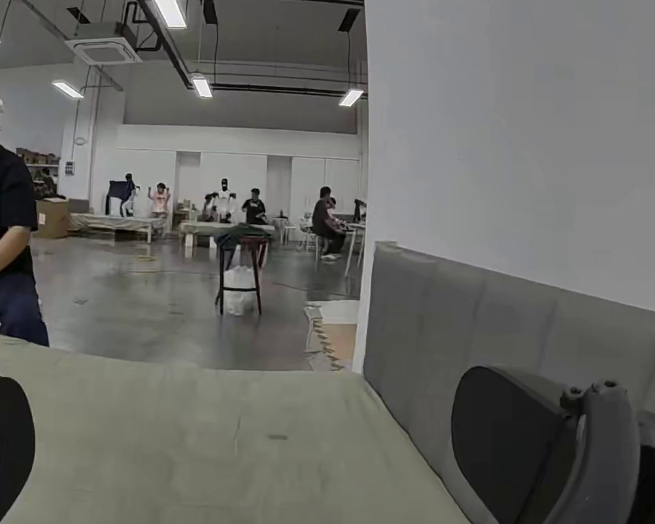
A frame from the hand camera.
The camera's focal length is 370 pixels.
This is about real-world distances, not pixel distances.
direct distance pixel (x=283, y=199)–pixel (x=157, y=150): 3.34 m
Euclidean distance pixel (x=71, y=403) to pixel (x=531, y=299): 0.87 m
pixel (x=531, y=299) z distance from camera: 0.47 m
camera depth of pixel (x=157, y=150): 8.01 m
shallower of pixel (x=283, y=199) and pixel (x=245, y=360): pixel (x=245, y=360)
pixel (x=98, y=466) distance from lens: 0.50 m
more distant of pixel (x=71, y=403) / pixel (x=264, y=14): pixel (x=264, y=14)
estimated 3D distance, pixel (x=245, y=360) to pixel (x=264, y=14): 7.88 m
